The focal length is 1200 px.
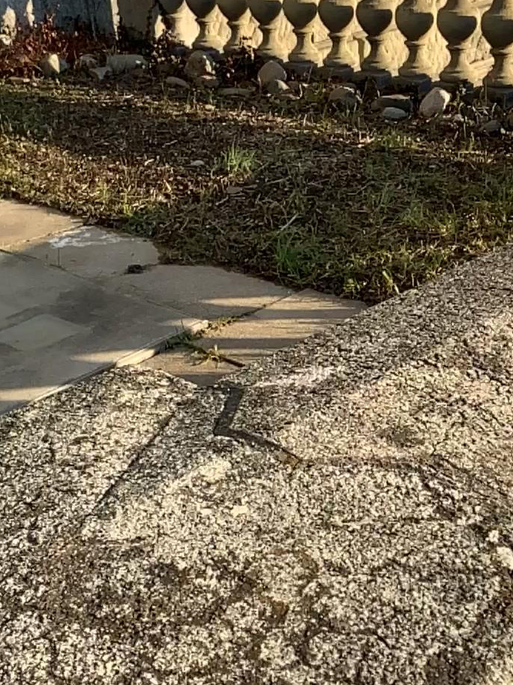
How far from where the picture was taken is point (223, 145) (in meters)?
4.75

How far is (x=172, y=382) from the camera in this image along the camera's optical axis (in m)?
1.00

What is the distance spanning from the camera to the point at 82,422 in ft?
3.17

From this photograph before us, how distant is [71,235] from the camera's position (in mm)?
3954

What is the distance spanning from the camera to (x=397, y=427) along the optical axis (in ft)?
3.02

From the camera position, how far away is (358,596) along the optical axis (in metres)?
0.73

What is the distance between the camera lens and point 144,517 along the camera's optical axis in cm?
82

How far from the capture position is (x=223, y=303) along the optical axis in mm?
3165

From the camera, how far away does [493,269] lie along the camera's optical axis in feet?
3.87

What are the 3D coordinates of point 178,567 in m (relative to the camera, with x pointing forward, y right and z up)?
(0.76, -0.05, -0.14)
